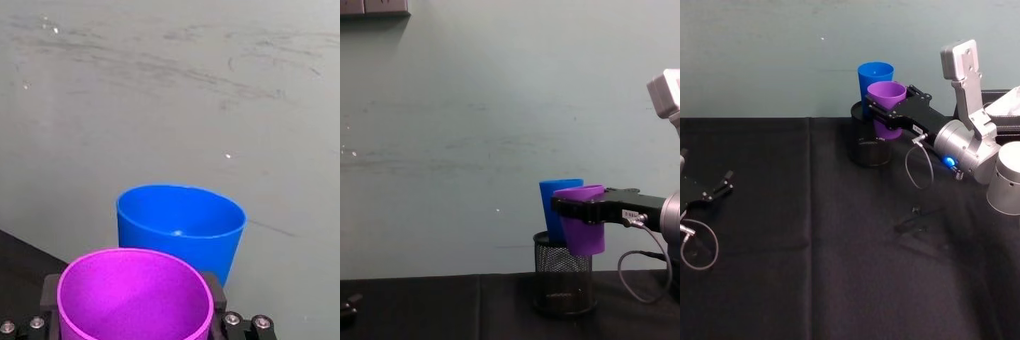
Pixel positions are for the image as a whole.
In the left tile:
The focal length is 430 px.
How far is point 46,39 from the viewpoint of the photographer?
0.694m

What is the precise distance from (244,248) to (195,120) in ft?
0.671

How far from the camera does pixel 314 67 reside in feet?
1.681

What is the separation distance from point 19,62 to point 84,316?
681mm

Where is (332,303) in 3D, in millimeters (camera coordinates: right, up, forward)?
(215, -180, 622)

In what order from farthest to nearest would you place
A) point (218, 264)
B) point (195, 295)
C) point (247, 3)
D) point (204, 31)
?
point (204, 31) → point (247, 3) → point (218, 264) → point (195, 295)

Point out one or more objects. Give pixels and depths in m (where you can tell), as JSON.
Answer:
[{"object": "purple cup", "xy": [133, 328], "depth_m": 0.172}, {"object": "blue cup", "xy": [178, 229]}]

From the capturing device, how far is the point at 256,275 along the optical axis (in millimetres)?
667

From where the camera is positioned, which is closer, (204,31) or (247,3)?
(247,3)

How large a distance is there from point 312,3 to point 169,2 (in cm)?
17.9

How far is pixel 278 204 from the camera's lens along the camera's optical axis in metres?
0.603

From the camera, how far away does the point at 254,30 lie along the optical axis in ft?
1.733

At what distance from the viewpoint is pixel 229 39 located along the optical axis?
546mm

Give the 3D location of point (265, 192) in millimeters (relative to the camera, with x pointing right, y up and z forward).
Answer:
(127, -30, 604)

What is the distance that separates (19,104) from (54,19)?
7.87 inches

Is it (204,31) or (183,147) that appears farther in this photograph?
(183,147)

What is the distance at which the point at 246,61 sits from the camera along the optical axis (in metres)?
0.547

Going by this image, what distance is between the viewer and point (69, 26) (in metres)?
0.659
